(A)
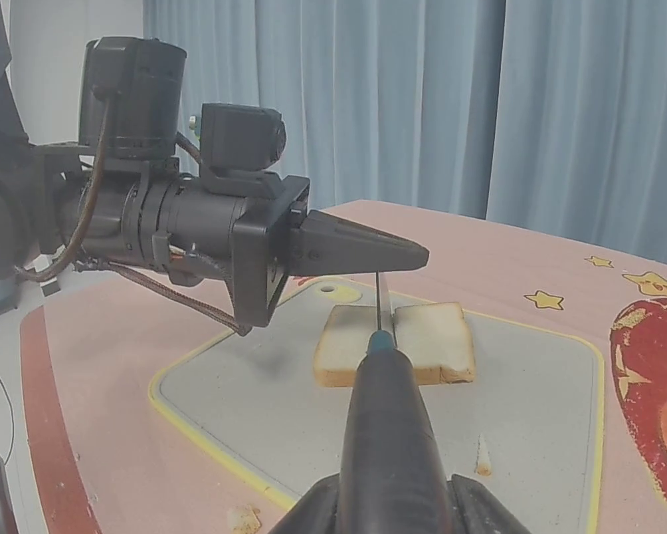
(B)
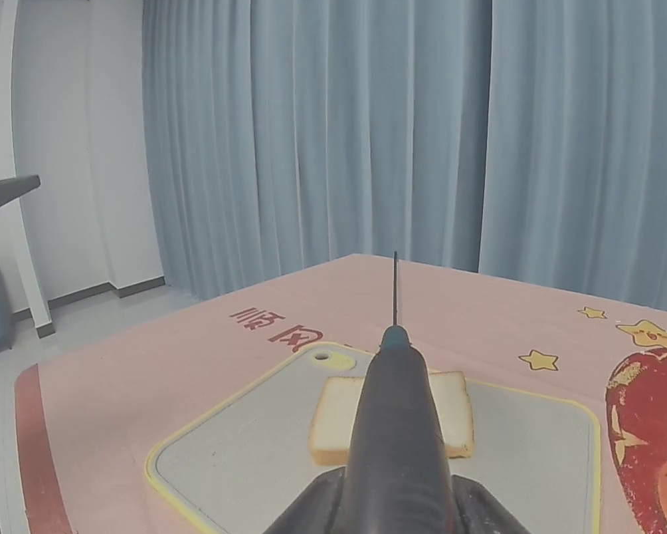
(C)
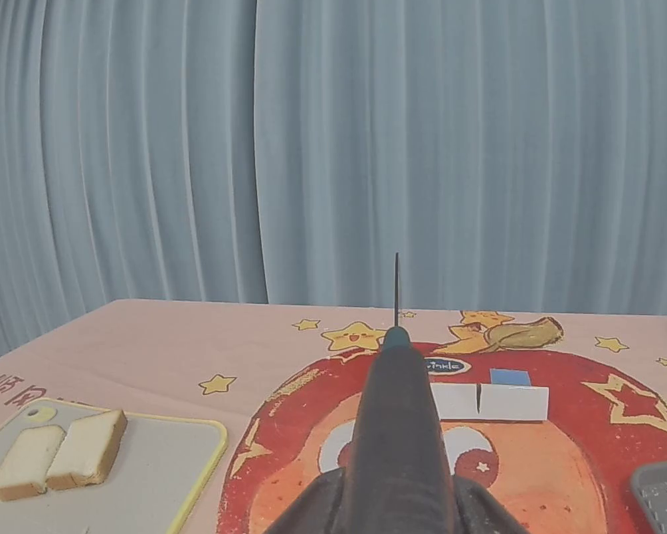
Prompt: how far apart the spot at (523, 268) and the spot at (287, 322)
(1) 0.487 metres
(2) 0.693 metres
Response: 2

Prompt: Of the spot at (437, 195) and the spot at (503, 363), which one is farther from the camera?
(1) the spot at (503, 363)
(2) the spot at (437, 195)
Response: 2

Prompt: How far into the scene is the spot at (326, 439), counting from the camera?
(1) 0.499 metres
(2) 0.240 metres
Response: 2

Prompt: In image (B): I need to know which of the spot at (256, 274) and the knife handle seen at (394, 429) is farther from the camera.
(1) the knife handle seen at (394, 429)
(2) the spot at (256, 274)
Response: 2

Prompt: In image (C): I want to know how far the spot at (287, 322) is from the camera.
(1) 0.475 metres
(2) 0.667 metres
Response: 1

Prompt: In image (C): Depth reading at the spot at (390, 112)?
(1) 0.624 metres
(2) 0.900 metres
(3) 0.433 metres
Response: 2

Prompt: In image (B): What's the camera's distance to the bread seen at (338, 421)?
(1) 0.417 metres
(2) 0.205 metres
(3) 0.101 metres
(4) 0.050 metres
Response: 2

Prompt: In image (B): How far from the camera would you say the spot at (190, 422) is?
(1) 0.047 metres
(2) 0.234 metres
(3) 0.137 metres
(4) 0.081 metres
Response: 2

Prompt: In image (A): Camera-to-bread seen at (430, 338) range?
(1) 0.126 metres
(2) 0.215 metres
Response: 2

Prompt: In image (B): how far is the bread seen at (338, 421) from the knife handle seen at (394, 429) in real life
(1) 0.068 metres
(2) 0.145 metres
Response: 2

